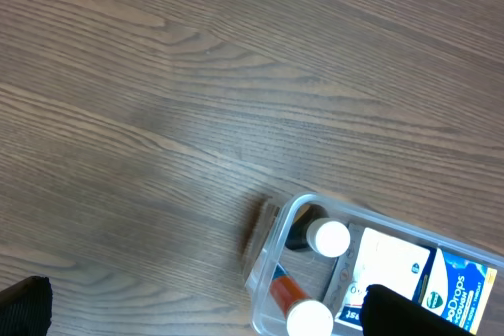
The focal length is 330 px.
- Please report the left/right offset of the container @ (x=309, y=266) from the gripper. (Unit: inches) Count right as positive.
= 4.8
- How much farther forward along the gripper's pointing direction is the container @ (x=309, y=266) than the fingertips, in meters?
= 0.227
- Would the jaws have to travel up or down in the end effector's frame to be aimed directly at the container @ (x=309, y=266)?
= down
